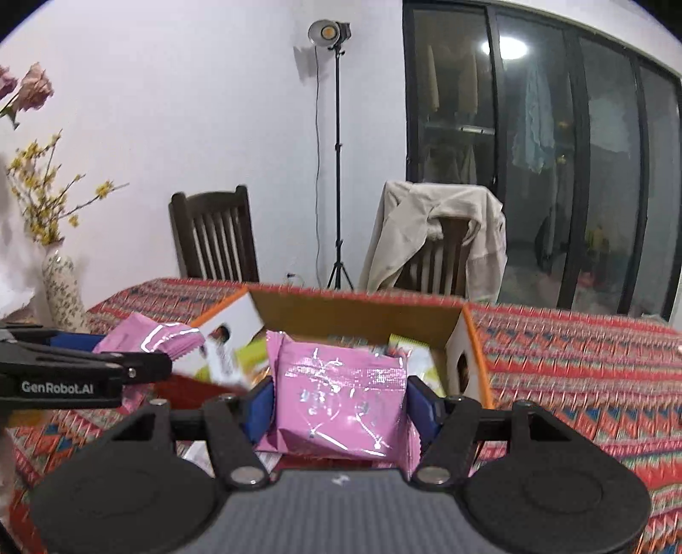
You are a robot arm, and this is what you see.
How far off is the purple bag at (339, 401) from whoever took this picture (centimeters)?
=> Approx. 12.4 cm
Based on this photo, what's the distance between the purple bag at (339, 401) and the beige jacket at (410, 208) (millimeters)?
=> Approx. 1176 mm
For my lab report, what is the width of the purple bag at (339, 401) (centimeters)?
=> Approx. 5.3 cm
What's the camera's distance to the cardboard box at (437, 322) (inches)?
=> Approx. 16.7 in
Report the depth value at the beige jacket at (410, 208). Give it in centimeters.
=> Approx. 118.6 cm
